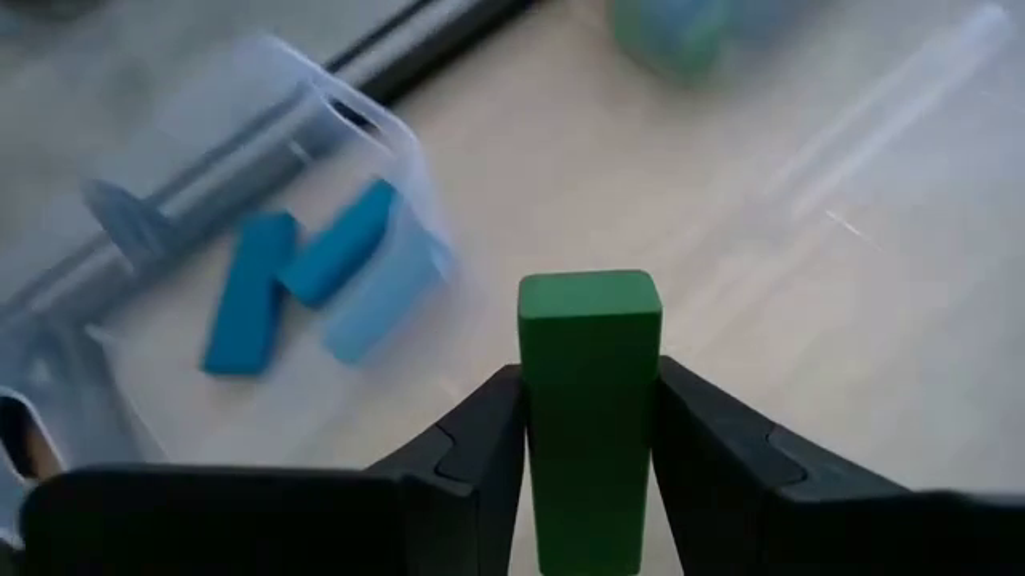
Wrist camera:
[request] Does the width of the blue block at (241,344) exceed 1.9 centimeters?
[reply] yes
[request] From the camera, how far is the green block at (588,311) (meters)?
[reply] 0.086 meters
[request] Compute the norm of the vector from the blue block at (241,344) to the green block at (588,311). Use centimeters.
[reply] 22.2 centimeters
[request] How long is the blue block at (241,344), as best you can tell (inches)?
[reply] 3.4 inches
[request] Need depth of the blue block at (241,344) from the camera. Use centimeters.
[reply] 25.2 centimeters
